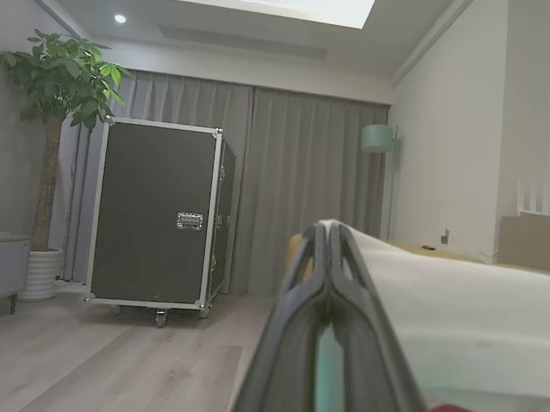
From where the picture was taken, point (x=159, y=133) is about 2.34 metres away.
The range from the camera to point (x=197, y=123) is 3.49 metres.
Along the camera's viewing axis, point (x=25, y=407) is 1.34 metres out.
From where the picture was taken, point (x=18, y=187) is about 2.80 metres away.
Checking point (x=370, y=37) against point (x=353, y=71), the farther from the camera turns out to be point (x=353, y=71).
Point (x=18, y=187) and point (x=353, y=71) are 3.01 metres apart.
